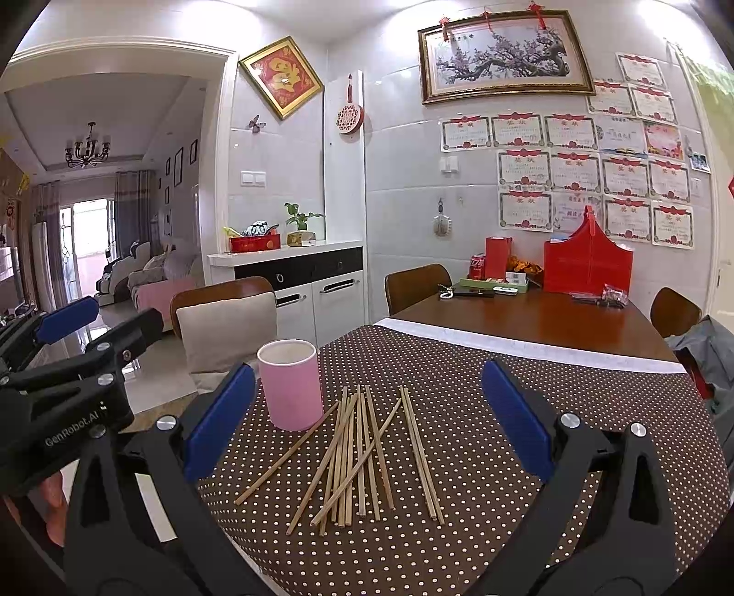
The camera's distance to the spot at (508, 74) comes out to 1.07 metres.
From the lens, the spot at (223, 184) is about 1.36 metres away.
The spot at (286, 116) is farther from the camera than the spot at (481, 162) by 0.25 metres.
